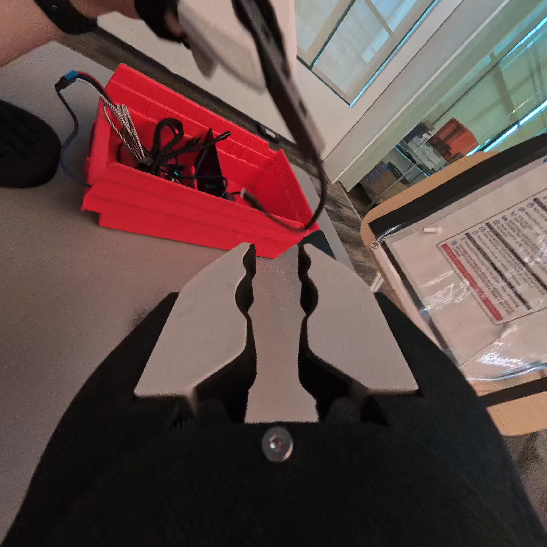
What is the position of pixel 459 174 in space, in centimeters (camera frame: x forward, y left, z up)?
(38.5, -28.5, 15.2)

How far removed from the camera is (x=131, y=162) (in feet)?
1.278

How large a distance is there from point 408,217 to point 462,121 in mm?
4771

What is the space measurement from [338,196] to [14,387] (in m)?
3.394

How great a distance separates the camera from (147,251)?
32.7 cm

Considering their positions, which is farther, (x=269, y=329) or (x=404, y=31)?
(x=404, y=31)

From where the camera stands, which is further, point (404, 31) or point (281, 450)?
point (404, 31)

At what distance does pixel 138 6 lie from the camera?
5.71 inches

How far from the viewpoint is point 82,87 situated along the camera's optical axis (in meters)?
0.418

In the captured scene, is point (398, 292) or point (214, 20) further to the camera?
point (398, 292)

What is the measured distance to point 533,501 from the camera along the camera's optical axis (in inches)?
74.27

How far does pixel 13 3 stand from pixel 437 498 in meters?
0.354

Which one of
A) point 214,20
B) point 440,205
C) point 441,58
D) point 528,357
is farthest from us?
point 441,58

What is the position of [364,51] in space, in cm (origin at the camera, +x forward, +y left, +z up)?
(258.9, -94.8, 232.2)

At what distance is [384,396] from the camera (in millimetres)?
63

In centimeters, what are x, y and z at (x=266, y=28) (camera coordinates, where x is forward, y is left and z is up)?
(13.4, 0.4, 13.2)

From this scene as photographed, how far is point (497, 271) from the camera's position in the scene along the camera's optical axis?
325 mm

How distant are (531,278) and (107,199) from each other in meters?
0.487

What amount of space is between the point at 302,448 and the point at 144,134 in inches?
18.86

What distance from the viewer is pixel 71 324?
0.242m

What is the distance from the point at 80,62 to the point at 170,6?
489mm

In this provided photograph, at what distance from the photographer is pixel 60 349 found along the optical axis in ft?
0.751

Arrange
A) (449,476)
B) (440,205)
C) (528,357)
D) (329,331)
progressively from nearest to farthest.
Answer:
1. (449,476)
2. (329,331)
3. (528,357)
4. (440,205)
